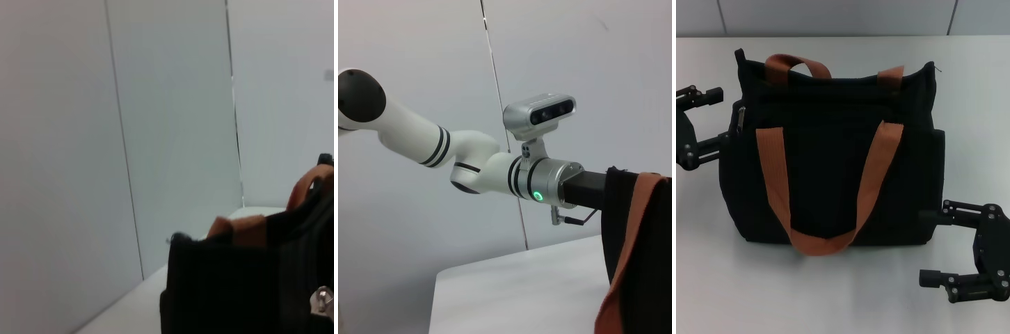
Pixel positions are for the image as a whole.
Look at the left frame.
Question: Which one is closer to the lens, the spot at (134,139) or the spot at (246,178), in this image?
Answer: spot at (134,139)

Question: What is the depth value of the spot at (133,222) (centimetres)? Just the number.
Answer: 67.5

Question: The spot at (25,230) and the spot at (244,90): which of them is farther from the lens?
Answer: spot at (244,90)

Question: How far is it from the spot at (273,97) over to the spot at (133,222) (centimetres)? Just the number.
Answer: 43.5

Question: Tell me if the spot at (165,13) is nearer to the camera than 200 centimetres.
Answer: yes

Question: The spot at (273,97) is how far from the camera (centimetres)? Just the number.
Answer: 91.2

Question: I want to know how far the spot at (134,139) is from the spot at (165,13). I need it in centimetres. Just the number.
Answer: 22.9

